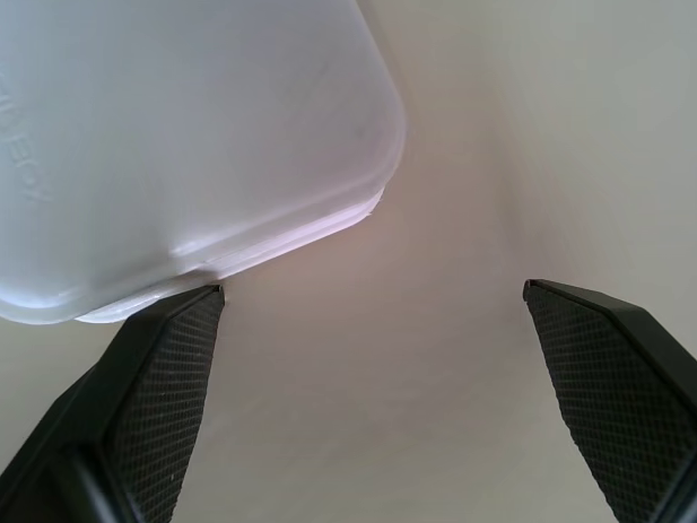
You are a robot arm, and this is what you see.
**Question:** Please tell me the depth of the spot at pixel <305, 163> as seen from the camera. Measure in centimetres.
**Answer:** About 8.2 centimetres from the camera.

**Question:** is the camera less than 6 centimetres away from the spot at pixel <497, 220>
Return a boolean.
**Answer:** False

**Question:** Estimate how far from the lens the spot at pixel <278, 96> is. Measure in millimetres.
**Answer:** About 84 millimetres from the camera.

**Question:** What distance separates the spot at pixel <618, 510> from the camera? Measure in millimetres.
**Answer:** The depth is 70 millimetres.

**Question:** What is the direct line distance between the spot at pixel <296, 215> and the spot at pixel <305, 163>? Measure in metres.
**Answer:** Approximately 0.010 metres.

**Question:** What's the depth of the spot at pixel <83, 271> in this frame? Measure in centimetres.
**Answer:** Around 7.9 centimetres.

